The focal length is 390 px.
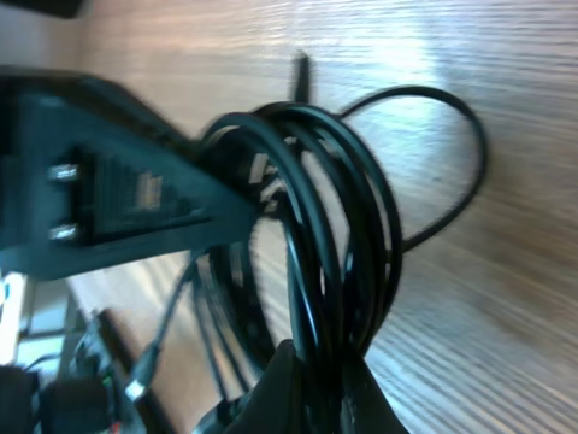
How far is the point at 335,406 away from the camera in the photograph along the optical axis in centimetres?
8.7

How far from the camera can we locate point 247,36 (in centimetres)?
33.0

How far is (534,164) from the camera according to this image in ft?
0.50

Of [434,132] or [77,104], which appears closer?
[77,104]

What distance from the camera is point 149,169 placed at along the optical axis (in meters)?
0.13

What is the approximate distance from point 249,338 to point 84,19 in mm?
845

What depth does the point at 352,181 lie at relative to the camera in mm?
106

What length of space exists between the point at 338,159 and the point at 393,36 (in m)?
0.14

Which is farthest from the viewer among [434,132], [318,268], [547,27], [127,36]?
[127,36]

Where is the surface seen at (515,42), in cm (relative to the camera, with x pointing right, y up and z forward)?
(10.0, 7.7, 16.2)

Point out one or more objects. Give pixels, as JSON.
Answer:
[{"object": "looped strands", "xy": [337, 206]}]

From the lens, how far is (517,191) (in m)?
0.16

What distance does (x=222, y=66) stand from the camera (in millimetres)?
359

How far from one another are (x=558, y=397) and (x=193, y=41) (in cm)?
41.7

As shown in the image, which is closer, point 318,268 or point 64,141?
point 318,268

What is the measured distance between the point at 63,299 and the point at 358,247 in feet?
8.29

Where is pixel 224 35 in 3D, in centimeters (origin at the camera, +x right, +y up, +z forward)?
(-5.7, 16.5, 35.9)

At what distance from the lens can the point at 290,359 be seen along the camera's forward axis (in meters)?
0.08
